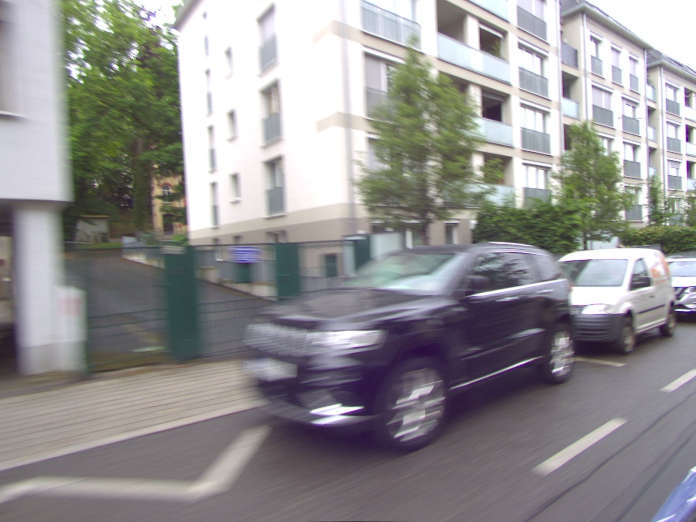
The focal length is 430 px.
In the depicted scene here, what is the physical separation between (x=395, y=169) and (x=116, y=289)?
7.55 meters

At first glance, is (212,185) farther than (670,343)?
Yes

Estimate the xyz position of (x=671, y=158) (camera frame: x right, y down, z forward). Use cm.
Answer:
(2455, -746, 3214)

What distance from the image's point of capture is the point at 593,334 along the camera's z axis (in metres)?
7.68

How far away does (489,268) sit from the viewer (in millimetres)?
5212

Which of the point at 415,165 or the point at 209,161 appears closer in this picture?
the point at 415,165

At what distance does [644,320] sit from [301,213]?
1087 cm

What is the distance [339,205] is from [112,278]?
339 inches

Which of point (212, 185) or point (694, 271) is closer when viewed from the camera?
point (694, 271)

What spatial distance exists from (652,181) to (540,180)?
34.2ft

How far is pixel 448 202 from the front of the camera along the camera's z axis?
1136cm

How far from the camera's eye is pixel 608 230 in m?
15.7

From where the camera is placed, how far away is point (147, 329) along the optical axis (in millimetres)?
6175

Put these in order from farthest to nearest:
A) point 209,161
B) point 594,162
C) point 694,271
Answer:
point 209,161 > point 594,162 > point 694,271

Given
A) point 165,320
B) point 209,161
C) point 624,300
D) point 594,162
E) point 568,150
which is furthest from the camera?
point 209,161

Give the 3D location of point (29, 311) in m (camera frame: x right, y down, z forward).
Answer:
(-5.46, 0.82, 7.53)

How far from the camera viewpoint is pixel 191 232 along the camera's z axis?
25269 mm

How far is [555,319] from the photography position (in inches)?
233

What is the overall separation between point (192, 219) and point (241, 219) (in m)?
6.84

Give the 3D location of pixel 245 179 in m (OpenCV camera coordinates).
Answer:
(-4.54, -3.48, 19.15)

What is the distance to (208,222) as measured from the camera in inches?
904

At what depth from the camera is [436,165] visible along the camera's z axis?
9756 mm

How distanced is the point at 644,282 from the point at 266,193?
1379 centimetres
